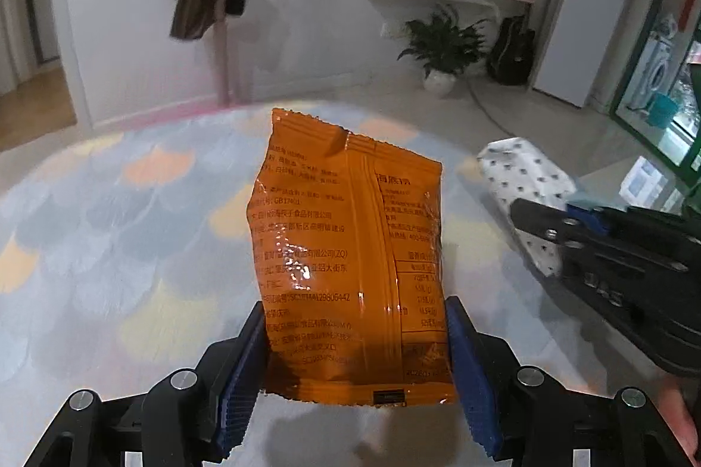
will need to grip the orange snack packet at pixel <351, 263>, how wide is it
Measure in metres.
0.062 m
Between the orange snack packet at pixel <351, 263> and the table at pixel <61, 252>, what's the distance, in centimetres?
21.6 cm
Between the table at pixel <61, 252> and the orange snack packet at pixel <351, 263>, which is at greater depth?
the table
